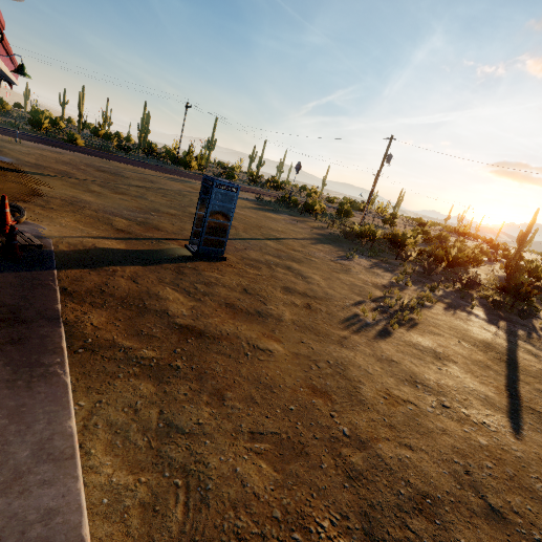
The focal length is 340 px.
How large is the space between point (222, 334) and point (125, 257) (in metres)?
4.61

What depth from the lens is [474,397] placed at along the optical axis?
7.44 meters

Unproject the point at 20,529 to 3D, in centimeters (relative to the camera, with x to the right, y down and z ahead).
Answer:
(-212, 220, 282)

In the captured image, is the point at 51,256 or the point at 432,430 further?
the point at 51,256

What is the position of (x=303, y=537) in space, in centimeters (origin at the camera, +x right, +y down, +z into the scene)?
(34, 275, 336)

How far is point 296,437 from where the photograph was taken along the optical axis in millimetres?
4727

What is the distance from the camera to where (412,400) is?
6.56 meters

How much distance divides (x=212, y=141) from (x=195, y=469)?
6708 cm

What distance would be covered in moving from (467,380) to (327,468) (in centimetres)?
574

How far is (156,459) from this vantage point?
386cm

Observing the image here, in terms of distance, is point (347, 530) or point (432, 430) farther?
point (432, 430)

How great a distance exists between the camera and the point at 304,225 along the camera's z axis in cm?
2689

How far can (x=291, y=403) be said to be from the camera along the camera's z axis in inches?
215

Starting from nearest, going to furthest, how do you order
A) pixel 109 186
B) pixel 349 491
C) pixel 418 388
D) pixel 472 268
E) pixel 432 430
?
1. pixel 349 491
2. pixel 432 430
3. pixel 418 388
4. pixel 109 186
5. pixel 472 268

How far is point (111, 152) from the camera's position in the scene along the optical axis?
4016 centimetres

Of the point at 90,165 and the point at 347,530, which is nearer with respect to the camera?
the point at 347,530

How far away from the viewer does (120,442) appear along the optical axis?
3972 millimetres

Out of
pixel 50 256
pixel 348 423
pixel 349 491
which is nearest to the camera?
pixel 349 491

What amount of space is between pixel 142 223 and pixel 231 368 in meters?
10.2

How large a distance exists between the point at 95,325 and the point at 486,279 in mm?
28415

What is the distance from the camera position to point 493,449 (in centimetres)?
566

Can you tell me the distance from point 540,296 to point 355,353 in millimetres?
26941

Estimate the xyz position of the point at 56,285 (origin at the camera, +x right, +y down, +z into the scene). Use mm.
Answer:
(-4471, 315, 7097)
